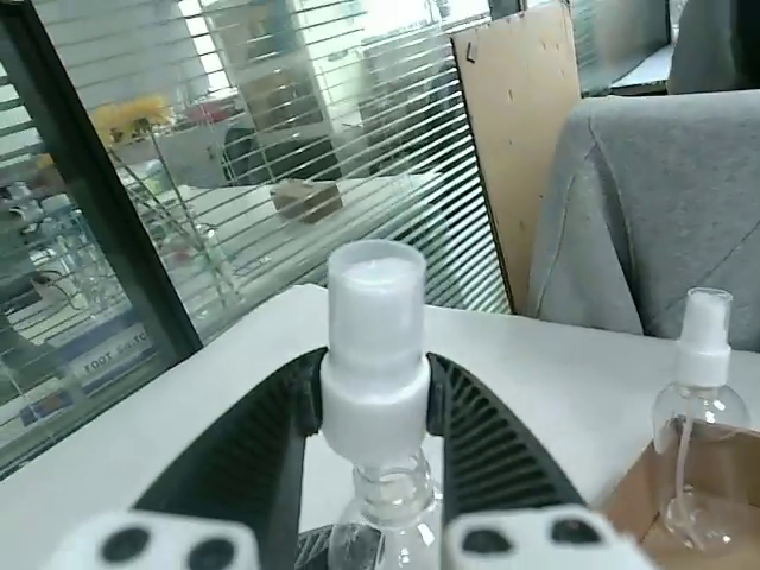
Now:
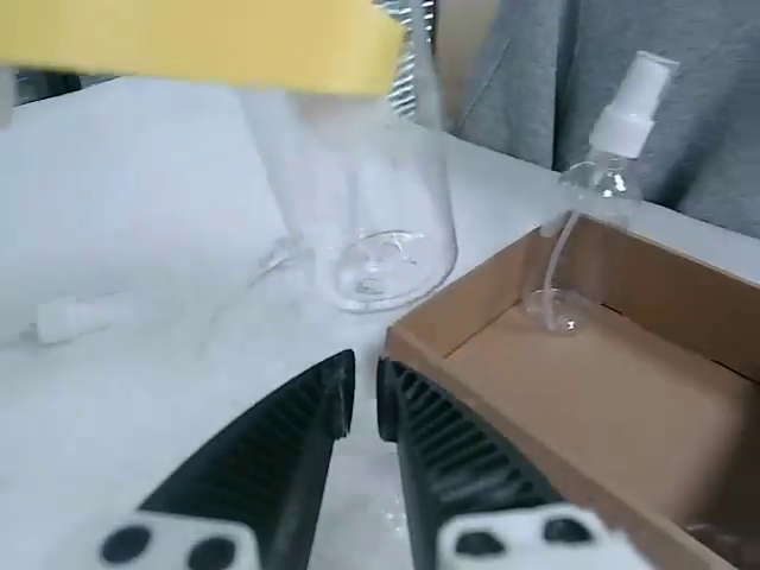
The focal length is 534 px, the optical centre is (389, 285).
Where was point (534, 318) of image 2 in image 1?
[680, 537]
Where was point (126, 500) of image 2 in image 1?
out of view
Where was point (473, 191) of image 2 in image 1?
[571, 384]
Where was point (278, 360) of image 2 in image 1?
out of view
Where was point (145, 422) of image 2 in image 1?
out of view
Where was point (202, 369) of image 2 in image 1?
out of view
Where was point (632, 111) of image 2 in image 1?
[706, 346]
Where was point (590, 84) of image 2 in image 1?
[655, 255]
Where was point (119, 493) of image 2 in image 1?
out of view
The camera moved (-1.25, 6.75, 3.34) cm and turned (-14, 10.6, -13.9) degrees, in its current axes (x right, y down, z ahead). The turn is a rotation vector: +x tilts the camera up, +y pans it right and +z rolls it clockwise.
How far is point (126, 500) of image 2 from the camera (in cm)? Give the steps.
In image 1: out of view, so can't triangulate
Depth ≈ 22.5 cm
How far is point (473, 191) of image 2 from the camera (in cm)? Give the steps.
In image 1: (571, 384)
Lens distortion: small
With the camera's turn undone = (571, 384) rotated by (14, -10.6, 13.9) degrees = (452, 279)
Parallax in y = 279 − 191 = 88 px
Pixels from centre = 279 − 285 = -6 px
Depth = (focal length × move down − pixels from centre × move ahead) ÷ parallax = (534 × 6.75 − (-6) × 3.34) ÷ 88 = (3604.5 − (-20.04)) ÷ 88 = 3624.54 ÷ 88 = 41.2 cm
